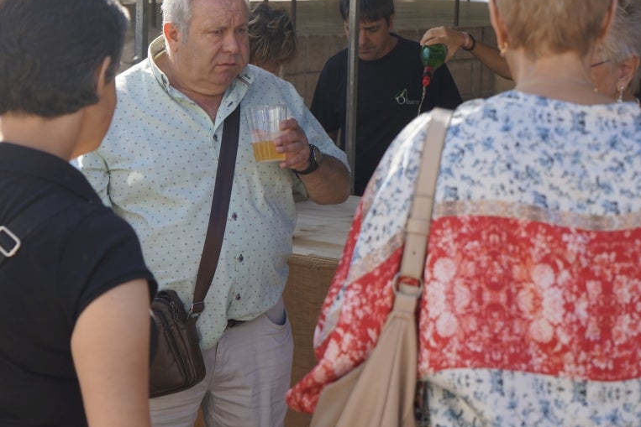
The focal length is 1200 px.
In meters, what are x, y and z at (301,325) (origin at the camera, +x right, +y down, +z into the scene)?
(-0.06, 0.33, 3.56)

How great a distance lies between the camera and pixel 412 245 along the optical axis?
1.83 metres

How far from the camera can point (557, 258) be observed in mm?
1781

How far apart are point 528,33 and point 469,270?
369 millimetres

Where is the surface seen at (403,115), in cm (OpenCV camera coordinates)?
(37, -44, 538)

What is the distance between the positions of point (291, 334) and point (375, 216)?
1481 mm

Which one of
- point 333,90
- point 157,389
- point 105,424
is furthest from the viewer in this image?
point 333,90

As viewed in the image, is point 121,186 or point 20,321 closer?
point 20,321

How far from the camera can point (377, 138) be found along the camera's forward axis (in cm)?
541

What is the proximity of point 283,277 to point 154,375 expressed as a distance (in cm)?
51

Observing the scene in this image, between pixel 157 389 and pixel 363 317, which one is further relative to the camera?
pixel 157 389

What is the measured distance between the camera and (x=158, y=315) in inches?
113

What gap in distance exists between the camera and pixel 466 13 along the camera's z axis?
1286cm

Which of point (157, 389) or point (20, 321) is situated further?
point (157, 389)

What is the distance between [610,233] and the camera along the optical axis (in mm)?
1789

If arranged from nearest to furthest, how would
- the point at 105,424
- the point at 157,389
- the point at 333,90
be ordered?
the point at 105,424
the point at 157,389
the point at 333,90

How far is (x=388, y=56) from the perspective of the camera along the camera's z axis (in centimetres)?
550

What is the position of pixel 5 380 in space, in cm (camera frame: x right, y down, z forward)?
(-45, 24, 171)

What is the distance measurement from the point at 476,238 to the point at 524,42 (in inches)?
12.3

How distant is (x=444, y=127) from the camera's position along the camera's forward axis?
1.83 meters

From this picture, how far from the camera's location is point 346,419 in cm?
192

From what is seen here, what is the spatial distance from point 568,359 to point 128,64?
20.3 feet

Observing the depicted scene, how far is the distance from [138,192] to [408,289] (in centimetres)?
130
